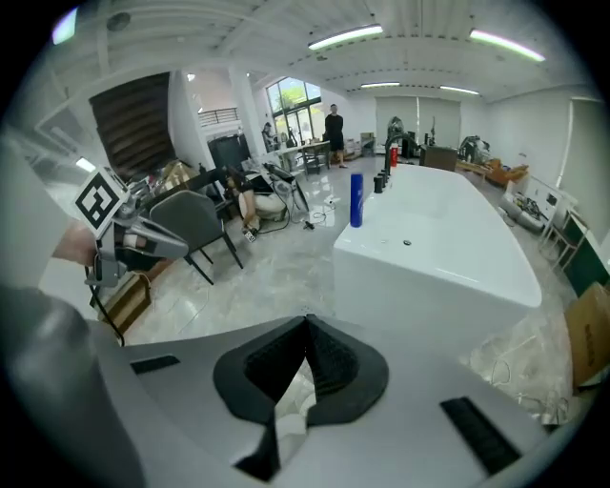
(1) 0.9 m — is the point at 306,267 closer than that to the camera? True or false?
Solution: False.
(2) How far is the point at 259,181 away from the point at 239,263? (Unit: m)
Solution: 0.85 m.
(3) Compared with the point at 259,181, is the point at 218,187 farther from the camera? True or false?
Solution: True.
